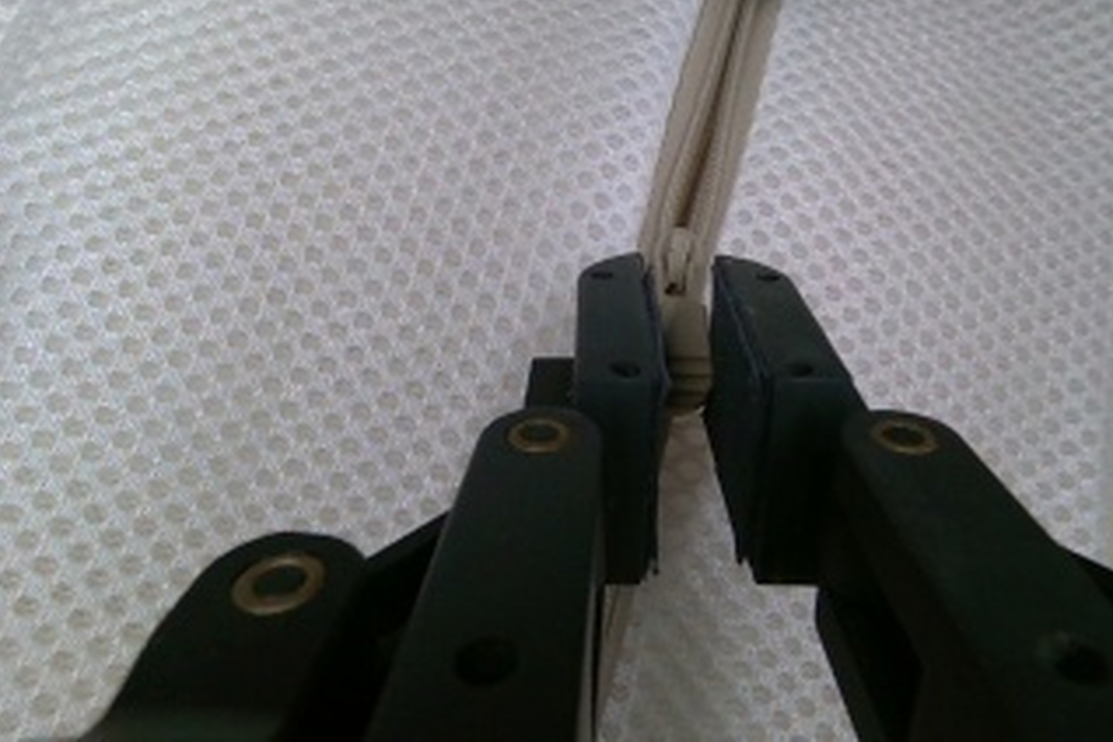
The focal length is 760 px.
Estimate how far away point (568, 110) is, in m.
0.130
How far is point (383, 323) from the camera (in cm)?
11.8
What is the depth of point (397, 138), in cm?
12.4
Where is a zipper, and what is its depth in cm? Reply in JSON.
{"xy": [712, 113], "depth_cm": 13.3}
